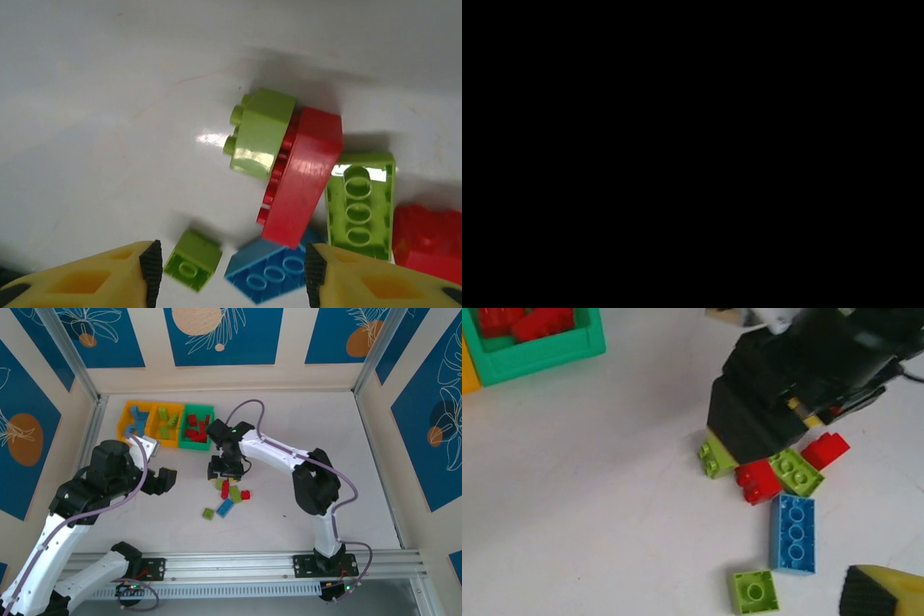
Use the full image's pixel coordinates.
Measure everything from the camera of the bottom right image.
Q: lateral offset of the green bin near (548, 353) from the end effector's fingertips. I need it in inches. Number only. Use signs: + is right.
-3.4
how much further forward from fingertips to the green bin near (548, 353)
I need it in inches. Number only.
12.9
